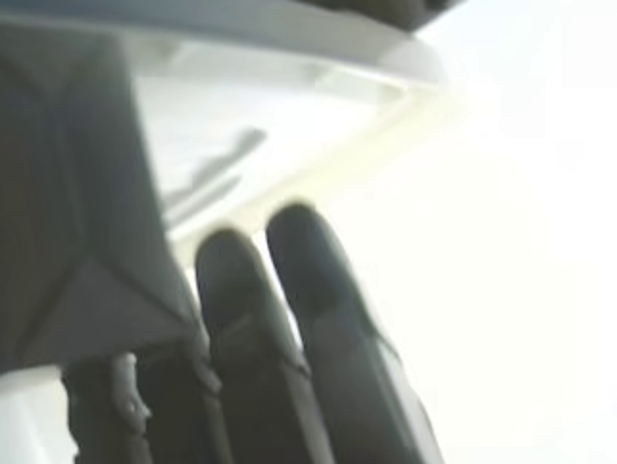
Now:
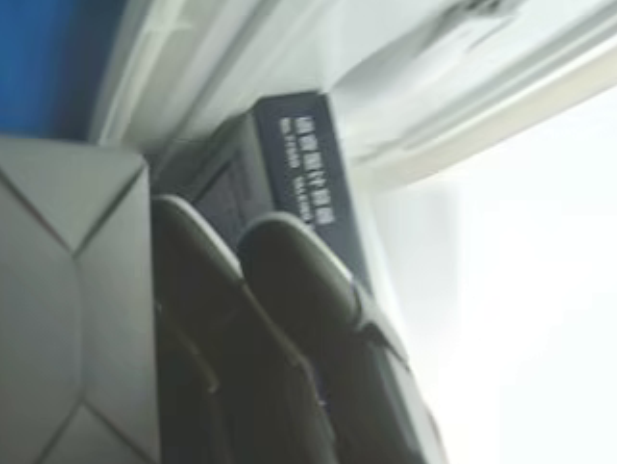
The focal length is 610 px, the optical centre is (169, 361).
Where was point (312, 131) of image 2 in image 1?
out of view
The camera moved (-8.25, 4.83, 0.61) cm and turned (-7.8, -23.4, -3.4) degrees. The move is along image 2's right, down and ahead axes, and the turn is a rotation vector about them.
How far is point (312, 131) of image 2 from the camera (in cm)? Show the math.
Match in image 1: out of view, so can't triangulate
Estimated depth ≈ 25.5 cm
